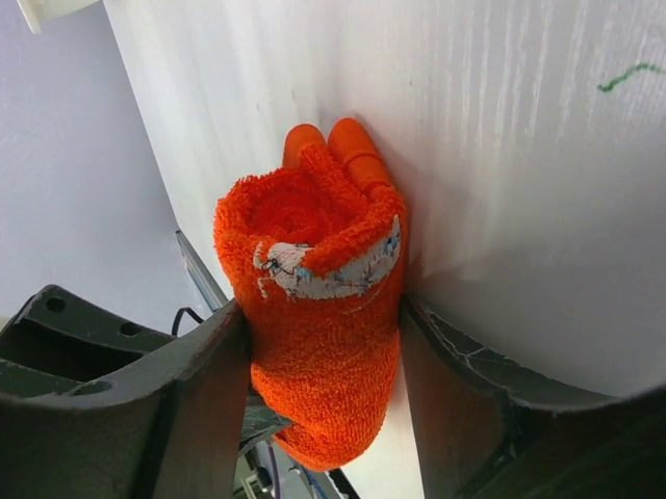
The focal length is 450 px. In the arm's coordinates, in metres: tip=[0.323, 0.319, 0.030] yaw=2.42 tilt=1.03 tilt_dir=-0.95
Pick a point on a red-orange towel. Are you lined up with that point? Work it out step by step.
Red-orange towel: pixel (309, 228)
Where the gripper would land if lowered vertically: (386, 274)
Offset right in the picture ≈ 0.000 m
Offset up in the picture ≈ 0.032 m
Picture right, in the arm's axes = (cos(yaw), sin(yaw)) = (cos(2.42), sin(2.42)) = (-0.751, 0.661)
Picture up, in the arm's axes = (-sin(yaw), cos(yaw)) = (-0.661, -0.751)
Move = offset right × picture right + offset up × picture up = 0.000 × (-0.751, 0.661) + 0.032 × (-0.661, -0.751) = (-0.021, -0.024) m
Goal = tip + move = (0.323, 0.319) + (-0.021, -0.024) = (0.302, 0.295) m
Distance to move = √((-0.021)² + (-0.024)²) = 0.032 m
Lined up (within 0.02 m)? 0.032 ≥ 0.02, so no
